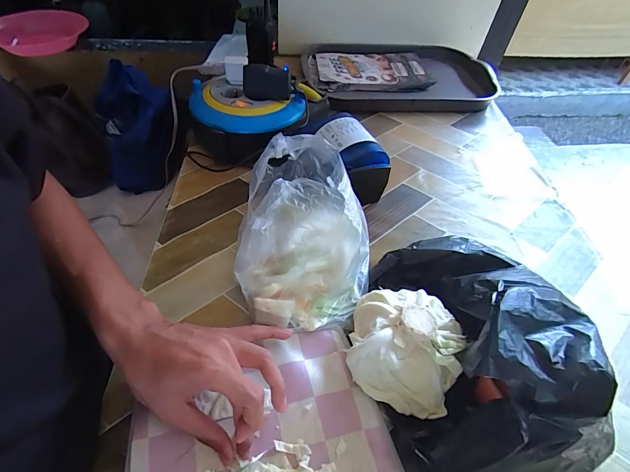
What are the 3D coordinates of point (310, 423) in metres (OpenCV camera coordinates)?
(-0.004, 0.165, 0.310)

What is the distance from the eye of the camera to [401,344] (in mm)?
316

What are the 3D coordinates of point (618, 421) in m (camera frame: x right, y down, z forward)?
(0.291, 0.179, 0.350)

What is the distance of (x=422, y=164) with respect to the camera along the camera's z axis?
0.60 metres

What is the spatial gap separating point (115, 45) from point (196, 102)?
18.44 inches

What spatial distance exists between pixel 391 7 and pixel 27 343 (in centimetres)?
88.4

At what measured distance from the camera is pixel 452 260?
40.9 centimetres

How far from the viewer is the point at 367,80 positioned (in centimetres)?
75.1

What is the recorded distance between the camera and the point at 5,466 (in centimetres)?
20.7

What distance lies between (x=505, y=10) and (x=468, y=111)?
0.47 meters

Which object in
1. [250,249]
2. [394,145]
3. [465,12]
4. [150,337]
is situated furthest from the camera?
[465,12]

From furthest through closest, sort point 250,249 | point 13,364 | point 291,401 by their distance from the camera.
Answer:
1. point 250,249
2. point 291,401
3. point 13,364

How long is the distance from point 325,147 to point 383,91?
45.5 centimetres

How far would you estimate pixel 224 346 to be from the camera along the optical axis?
27.8 centimetres

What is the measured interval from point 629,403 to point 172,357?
1.441ft

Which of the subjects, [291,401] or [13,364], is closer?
[13,364]

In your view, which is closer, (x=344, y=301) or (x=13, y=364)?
(x=13, y=364)

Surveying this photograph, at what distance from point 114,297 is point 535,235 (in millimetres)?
532

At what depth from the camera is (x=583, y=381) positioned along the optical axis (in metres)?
0.26

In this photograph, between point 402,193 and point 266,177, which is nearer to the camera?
point 266,177

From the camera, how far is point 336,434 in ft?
1.01

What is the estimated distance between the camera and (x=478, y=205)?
1.801 ft

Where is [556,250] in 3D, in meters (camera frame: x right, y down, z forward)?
(0.333, 0.021, 0.502)
